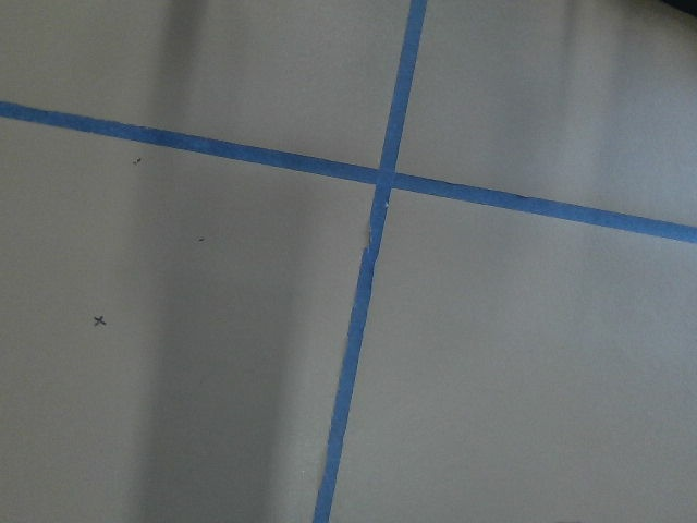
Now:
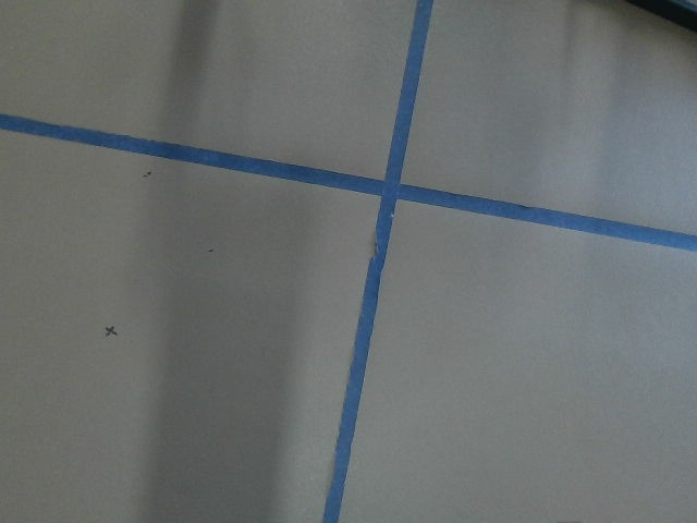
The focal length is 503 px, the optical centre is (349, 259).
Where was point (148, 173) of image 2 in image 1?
[138, 160]
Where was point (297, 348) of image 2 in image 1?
[289, 339]
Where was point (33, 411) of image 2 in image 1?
[21, 402]
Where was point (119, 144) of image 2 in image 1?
[108, 130]
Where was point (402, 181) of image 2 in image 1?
[397, 170]
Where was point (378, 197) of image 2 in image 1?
[372, 186]
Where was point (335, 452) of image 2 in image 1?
[328, 445]
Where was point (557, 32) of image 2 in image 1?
[556, 17]
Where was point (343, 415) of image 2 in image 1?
[336, 408]
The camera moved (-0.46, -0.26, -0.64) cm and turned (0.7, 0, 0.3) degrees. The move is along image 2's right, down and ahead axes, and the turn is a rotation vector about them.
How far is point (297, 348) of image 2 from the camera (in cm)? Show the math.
In image 1: (289, 339)
Lens distortion: small
Without the rotation = (289, 339) rotated by (-0.7, 0, -0.3) degrees = (289, 346)
Parallax in x = 289 − 297 = -8 px, too small to triangulate
Estimated depth ≈ 33.4 cm
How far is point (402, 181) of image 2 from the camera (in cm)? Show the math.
In image 1: (397, 170)
Lens distortion: small
Without the rotation = (397, 170) rotated by (-0.7, 0, -0.3) degrees = (396, 176)
Parallax in x = 396 − 402 = -6 px, too small to triangulate
Estimated depth ≈ 33.1 cm
